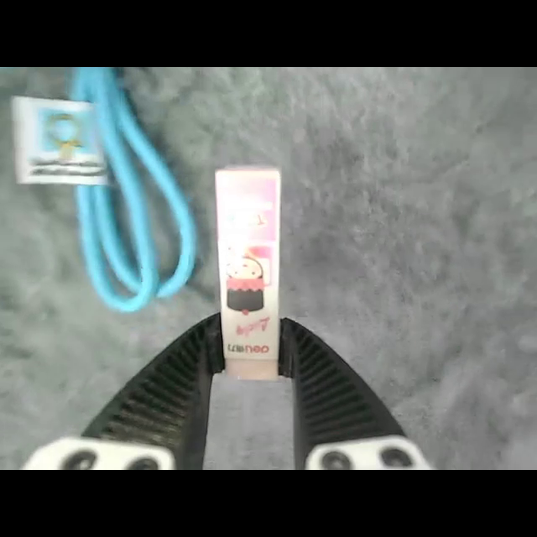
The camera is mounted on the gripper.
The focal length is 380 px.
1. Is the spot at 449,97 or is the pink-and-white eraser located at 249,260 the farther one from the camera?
spot at 449,97
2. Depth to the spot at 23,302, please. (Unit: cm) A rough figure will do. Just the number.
17
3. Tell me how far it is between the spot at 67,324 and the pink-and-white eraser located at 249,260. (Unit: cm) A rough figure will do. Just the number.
11
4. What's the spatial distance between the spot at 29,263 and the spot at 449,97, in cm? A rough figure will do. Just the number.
19
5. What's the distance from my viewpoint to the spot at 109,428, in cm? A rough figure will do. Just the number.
8
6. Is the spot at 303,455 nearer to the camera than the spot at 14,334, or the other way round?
spot at 303,455
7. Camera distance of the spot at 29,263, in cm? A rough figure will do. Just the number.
16
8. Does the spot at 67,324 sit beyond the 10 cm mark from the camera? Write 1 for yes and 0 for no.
1
